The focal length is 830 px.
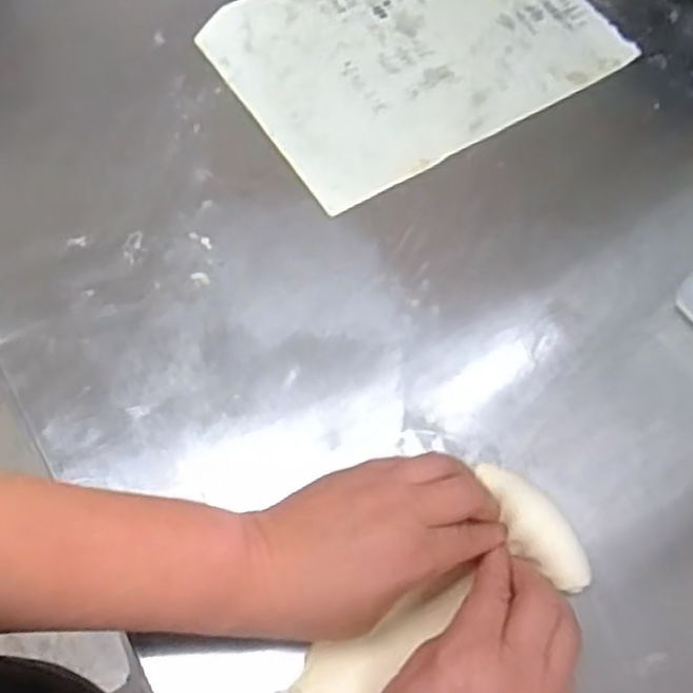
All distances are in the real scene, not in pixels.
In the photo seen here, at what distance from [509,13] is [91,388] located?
390mm

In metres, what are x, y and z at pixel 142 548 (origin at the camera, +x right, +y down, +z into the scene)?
(-0.087, 0.086, 0.340)

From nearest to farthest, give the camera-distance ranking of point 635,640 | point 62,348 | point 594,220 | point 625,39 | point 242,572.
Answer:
point 242,572, point 635,640, point 62,348, point 594,220, point 625,39

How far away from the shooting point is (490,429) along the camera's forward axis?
456mm

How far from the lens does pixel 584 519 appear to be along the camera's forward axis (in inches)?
17.48

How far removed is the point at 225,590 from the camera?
1.146 ft

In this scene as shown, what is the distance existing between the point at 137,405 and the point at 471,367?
0.19 meters

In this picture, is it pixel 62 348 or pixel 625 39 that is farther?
pixel 625 39

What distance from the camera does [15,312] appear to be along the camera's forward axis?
0.48 metres

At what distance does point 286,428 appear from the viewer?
0.46 metres

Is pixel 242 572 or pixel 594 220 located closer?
pixel 242 572

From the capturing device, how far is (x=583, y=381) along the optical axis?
0.48 m

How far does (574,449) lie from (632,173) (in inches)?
8.00

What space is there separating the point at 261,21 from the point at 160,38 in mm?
70

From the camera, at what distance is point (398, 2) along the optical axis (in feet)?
2.00

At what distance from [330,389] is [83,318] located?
14.9 centimetres

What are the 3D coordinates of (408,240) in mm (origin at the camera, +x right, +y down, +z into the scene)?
(37, -63, 518)

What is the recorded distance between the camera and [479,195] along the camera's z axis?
536mm

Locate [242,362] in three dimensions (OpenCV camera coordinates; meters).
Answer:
(-0.059, 0.010, 0.469)

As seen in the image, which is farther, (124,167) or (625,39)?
(625,39)

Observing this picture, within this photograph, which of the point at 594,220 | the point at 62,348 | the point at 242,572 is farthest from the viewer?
the point at 594,220

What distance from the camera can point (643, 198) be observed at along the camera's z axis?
1.801 feet

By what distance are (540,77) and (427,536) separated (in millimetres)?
352
